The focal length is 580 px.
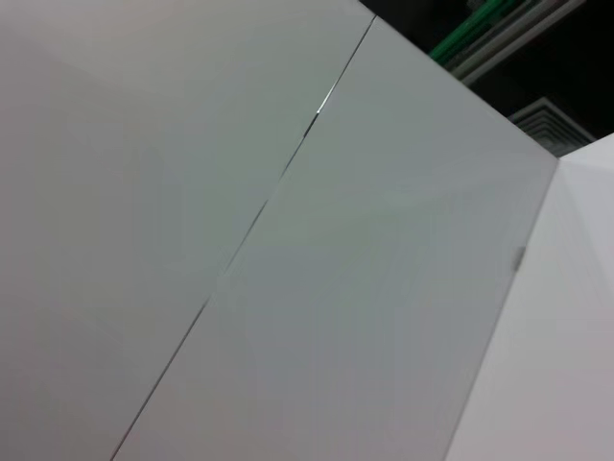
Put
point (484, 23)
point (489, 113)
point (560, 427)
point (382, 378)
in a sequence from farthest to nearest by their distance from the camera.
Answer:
1. point (484, 23)
2. point (489, 113)
3. point (382, 378)
4. point (560, 427)

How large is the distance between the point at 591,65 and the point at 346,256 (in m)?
1.948

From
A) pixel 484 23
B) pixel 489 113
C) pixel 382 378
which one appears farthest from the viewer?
pixel 484 23

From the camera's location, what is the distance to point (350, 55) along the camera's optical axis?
2.776 feet

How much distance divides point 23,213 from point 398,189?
48.6 centimetres

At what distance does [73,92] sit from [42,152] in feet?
0.272

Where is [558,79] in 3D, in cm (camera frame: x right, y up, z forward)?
(101.8, 63.4, 243.5)

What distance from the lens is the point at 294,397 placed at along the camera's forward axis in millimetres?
741

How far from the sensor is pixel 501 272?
2.874 ft

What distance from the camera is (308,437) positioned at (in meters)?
0.739

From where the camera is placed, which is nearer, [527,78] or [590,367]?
[590,367]

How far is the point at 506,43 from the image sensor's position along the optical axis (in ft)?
7.390

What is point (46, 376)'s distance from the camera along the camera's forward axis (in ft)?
2.156

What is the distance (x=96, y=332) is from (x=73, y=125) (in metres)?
0.250

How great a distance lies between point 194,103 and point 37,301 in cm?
30.7

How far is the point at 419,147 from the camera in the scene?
86.0 cm

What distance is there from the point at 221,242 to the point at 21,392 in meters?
0.278

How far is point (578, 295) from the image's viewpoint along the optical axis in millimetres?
735

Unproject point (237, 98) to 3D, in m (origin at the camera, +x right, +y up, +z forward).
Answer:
(-0.102, 0.179, 0.779)

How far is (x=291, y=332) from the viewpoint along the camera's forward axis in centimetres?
75.2

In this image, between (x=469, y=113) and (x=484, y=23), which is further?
(x=484, y=23)

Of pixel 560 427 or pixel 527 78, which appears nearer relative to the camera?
pixel 560 427

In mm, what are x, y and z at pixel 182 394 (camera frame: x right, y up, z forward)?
(-156, -194, 698)
